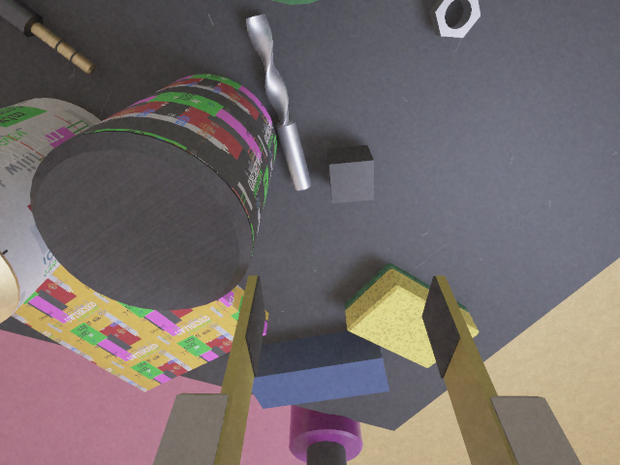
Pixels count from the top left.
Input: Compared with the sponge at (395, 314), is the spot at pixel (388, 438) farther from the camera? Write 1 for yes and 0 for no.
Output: 1
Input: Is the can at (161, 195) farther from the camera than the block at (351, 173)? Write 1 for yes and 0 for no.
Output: 0
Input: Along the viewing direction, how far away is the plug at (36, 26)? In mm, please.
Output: 163 mm.
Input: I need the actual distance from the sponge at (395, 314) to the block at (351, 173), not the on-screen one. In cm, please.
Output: 12.1 cm.
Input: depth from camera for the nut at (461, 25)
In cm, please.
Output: 16.4 cm.
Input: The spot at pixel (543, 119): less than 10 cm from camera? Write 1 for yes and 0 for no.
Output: 0
